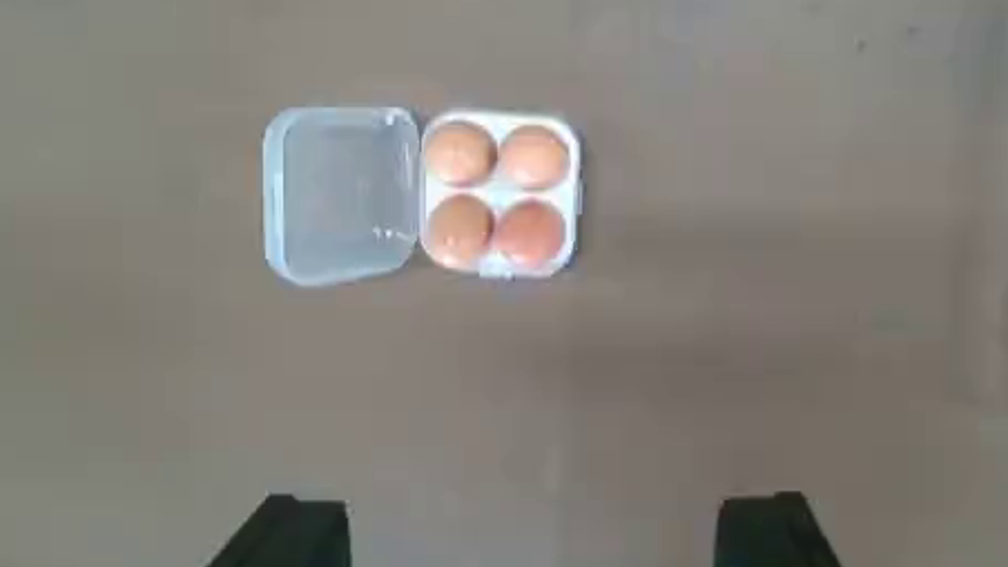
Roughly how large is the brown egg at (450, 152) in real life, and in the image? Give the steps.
Physical span ~ 4.2 cm
Edges: (424, 152), (493, 152)
Apparent span = 493 - 424 = 69 px
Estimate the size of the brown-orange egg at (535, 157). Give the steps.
Physical span ~ 4.3 cm
Edges: (500, 157), (567, 157)
Apparent span = 567 - 500 = 67 px
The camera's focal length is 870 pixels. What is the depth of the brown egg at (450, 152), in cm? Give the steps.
Distance = focal length * physical span / apparent span = 870 * 4.2 / 69 = 53.0 cm
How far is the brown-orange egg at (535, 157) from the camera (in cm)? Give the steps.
Distance = focal length * physical span / apparent span = 870 * 4.3 / 67 = 55.8 cm
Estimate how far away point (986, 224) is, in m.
0.56
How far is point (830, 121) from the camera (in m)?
0.56
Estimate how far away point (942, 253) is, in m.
0.57
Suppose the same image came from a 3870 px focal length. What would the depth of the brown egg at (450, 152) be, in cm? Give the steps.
Distance = focal length * physical span / apparent span = 3870 * 4.2 / 69 = 235.6 cm
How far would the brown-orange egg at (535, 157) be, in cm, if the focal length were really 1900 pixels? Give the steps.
Distance = focal length * physical span / apparent span = 1900 * 4.3 / 67 = 121.9 cm
